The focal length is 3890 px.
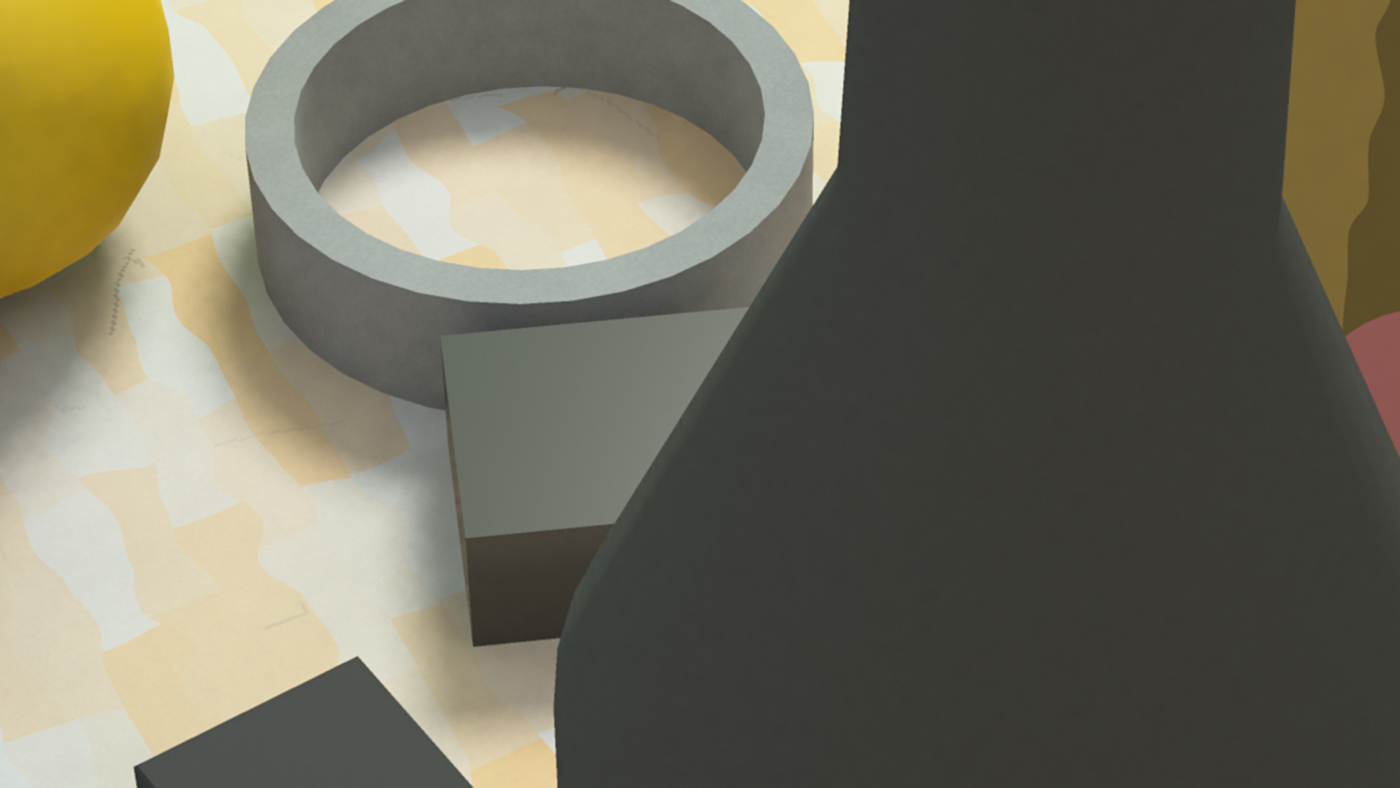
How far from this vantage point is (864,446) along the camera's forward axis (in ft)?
0.907

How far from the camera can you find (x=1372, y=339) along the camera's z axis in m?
0.457

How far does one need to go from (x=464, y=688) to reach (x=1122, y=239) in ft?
1.038

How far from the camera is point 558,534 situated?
56.1cm

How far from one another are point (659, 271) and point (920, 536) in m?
0.326

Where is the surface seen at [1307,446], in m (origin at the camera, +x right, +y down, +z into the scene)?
(0.044, 0.004, 0.280)

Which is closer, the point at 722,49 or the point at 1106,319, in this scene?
the point at 1106,319

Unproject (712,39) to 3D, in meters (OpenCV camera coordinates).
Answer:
(0.002, -0.059, 0.647)

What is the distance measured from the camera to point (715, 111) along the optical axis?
65.7cm

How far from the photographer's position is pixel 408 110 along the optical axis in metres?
0.666

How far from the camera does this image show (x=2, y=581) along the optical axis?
1.919 ft

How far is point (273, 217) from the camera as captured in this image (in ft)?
2.008

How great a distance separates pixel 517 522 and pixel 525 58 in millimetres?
131

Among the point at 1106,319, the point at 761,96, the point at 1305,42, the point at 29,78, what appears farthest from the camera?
the point at 1305,42

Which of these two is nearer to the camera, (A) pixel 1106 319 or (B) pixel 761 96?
(A) pixel 1106 319

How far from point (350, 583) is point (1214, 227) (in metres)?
0.333

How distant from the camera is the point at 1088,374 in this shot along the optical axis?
26.9 cm

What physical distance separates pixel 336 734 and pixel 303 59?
166 mm

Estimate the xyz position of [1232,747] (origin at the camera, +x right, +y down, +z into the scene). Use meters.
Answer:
(0.038, 0.026, 0.281)

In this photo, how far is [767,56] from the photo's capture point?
0.639 meters

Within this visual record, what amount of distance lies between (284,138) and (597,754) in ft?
1.092

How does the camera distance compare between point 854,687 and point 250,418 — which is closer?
point 854,687

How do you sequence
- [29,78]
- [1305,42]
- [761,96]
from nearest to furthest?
[29,78] < [761,96] < [1305,42]
